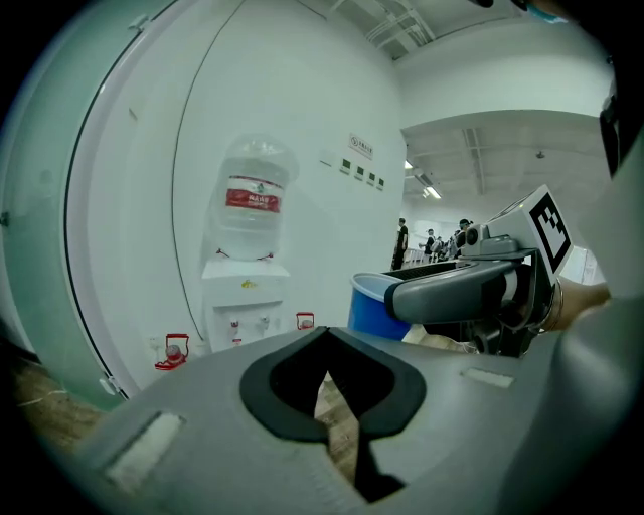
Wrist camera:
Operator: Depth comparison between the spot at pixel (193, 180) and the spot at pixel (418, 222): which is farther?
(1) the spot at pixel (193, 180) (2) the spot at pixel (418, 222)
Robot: 2
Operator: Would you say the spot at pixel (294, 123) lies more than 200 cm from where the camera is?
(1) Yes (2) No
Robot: 2
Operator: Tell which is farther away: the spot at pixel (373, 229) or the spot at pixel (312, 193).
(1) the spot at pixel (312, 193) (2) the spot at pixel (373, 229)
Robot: 2
